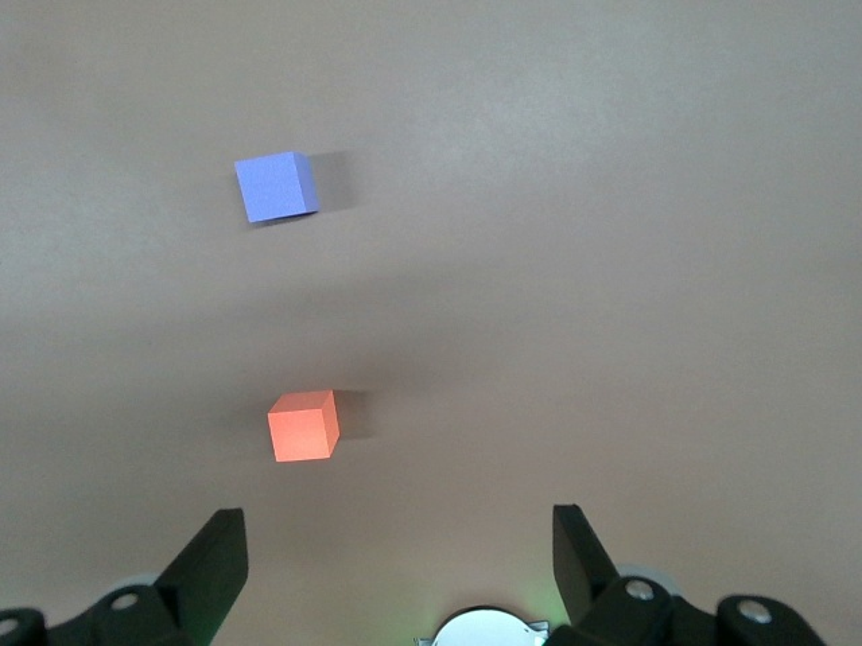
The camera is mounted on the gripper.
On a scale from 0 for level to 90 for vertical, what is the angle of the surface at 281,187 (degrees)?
1

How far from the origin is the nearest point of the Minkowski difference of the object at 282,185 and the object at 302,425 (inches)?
8

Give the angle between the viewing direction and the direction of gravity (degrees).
14

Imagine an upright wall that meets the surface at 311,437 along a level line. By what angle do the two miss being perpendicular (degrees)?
1

